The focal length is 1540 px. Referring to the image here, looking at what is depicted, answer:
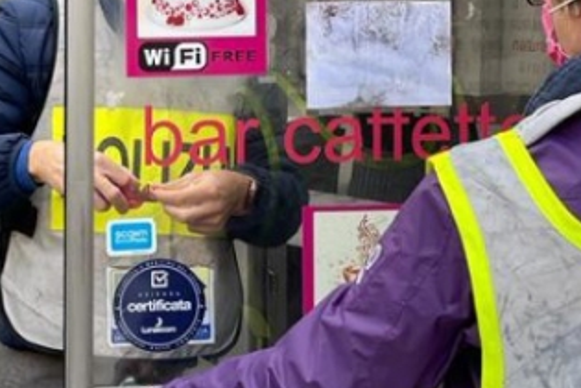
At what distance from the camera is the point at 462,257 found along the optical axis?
161 centimetres

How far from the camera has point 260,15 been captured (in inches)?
95.1

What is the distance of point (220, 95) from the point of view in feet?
7.96

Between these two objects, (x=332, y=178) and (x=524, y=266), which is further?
(x=332, y=178)

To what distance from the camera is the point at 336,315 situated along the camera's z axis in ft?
5.49

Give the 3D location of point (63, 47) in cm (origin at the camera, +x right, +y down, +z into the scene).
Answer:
(-38, -25, 256)

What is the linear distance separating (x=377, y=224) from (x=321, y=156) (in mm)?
146

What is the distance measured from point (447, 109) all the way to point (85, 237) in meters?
0.62

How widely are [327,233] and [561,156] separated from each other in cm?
87

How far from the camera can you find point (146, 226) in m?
2.43

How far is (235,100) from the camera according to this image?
7.99ft

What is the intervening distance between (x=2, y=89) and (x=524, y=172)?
1.37 metres

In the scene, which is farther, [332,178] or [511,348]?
[332,178]

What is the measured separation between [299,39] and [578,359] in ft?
3.12

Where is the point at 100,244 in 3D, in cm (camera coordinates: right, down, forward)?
(-30, 8, 241)

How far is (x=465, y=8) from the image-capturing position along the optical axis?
2.50 metres

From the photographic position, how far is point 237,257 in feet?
8.21

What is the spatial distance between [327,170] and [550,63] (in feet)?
1.30

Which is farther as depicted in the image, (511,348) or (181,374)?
(181,374)

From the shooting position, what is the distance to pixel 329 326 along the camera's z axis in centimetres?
168

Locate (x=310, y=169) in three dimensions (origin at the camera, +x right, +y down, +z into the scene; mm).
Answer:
(32, -40, 2473)
